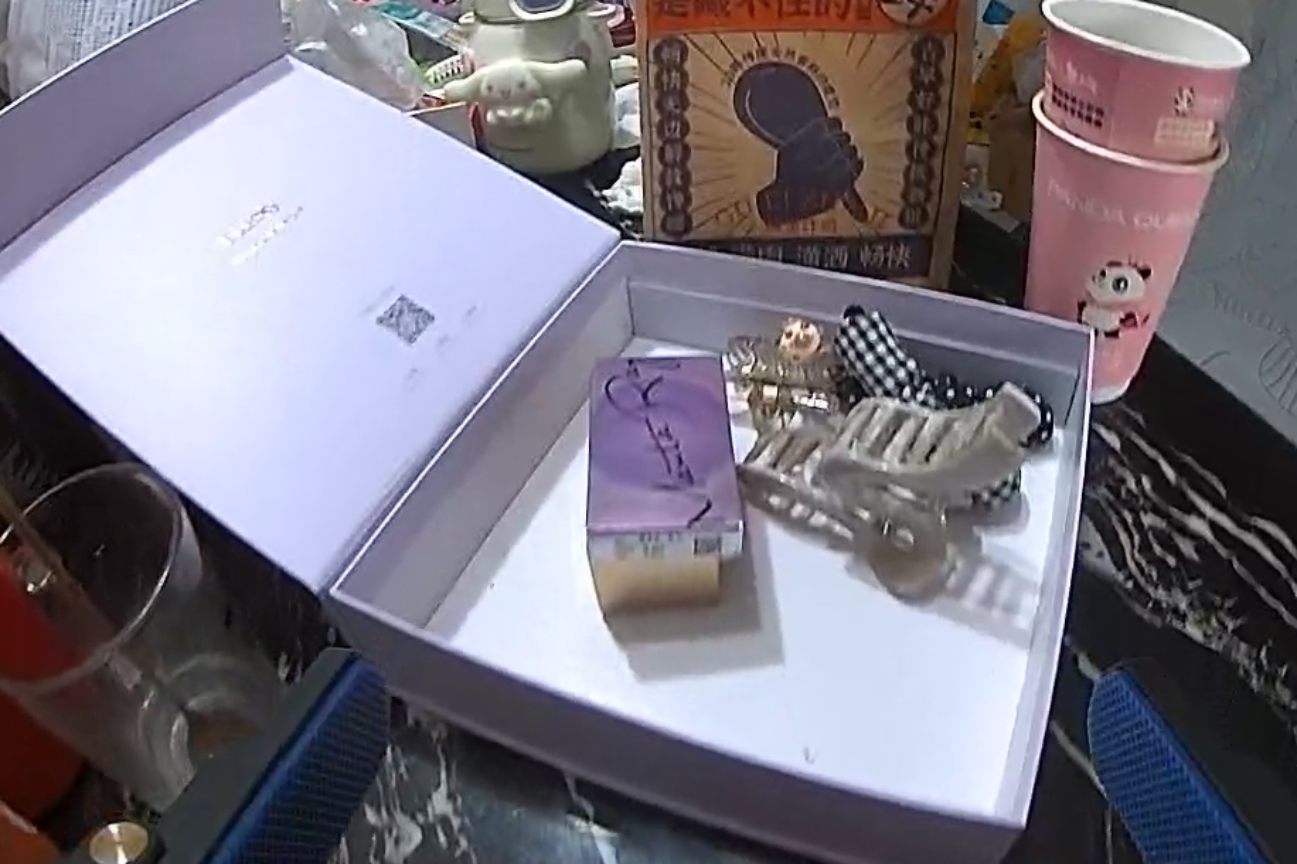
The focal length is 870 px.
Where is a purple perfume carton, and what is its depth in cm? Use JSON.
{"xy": [666, 472], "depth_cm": 29.0}
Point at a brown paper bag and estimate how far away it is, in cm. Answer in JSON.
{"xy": [807, 89], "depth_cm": 36.8}
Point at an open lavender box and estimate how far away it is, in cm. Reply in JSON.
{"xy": [680, 769], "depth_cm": 23.4}
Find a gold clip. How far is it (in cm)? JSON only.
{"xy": [779, 351], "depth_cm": 37.1}
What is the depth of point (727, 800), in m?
0.239
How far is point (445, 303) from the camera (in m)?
0.339
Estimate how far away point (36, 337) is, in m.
0.256
